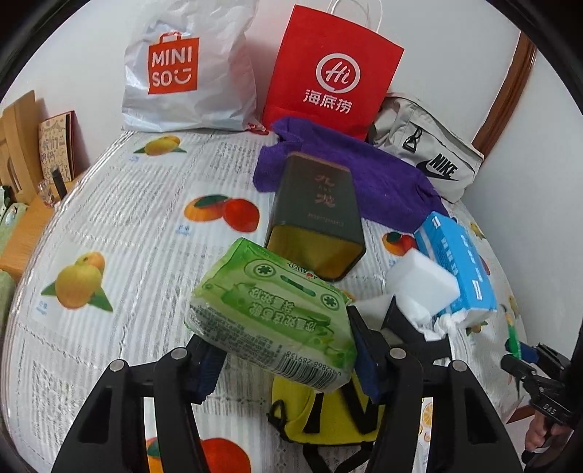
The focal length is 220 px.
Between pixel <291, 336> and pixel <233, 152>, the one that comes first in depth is pixel <291, 336>.
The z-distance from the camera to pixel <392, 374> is 6.5 cm.
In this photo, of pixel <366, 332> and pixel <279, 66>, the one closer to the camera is pixel <366, 332>.
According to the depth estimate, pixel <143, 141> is 28.3 cm from the camera.
